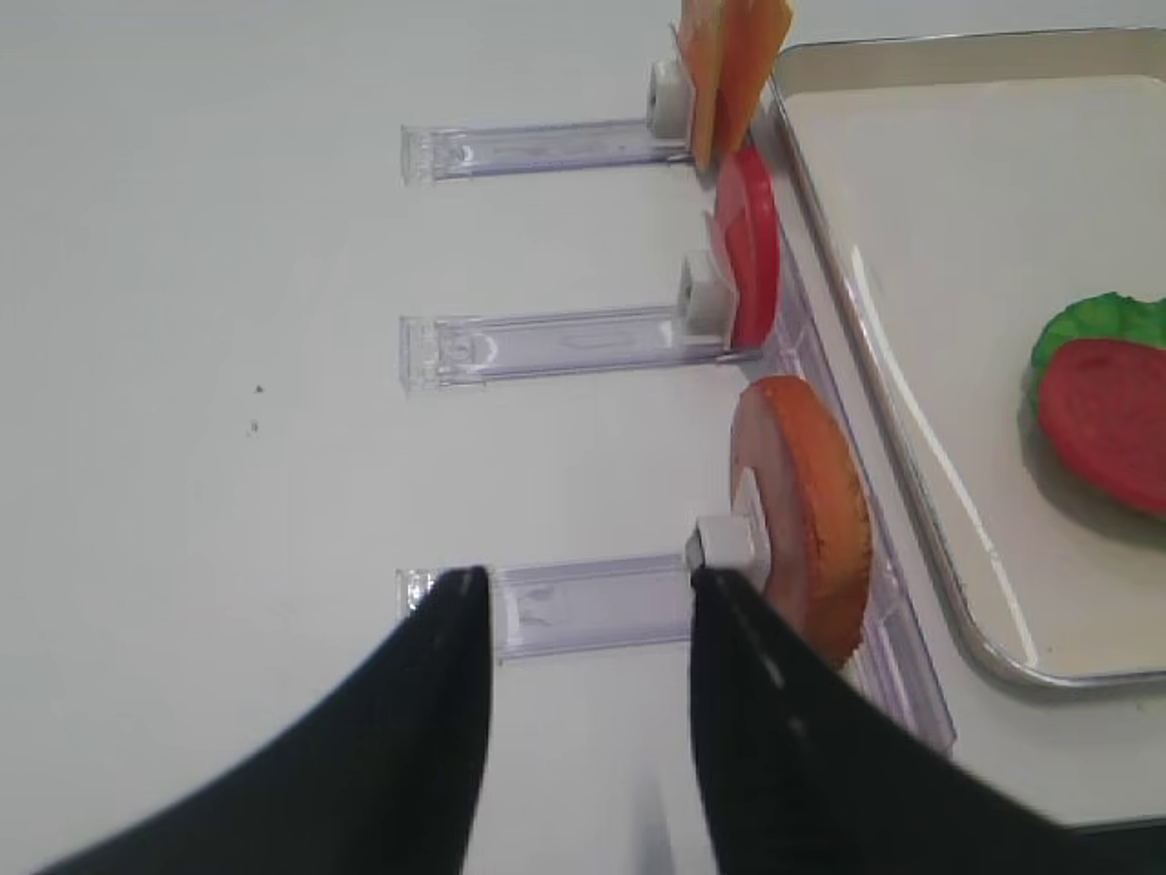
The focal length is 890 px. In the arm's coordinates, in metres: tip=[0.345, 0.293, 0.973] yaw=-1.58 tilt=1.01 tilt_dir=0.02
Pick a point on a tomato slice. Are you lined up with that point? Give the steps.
Tomato slice: at (1103, 387)
Going straight down, the gripper lands at: (611, 868)
Error right in the image ≈ 0.199 m
Error up in the image ≈ 0.167 m
Image right, in the arm's axes = (cos(yaw), sin(yaw)) = (cos(-1.58), sin(-1.58)) = (-0.009, -1.000)
Image up, in the arm's axes = (-sin(yaw), cos(yaw)) = (1.000, -0.009)
Move = error right × image right + error up × image up = 0.199 × (-0.009, -1.000) + 0.167 × (1.000, -0.009) = (0.165, -0.201) m
Goal = tip + move = (0.345, 0.293) + (0.165, -0.201) = (0.510, 0.092) m
Distance to move = √(0.165² + (-0.201)²) = 0.260 m
Lined up (within 0.02 m)? 0.260 ≥ 0.02, so no
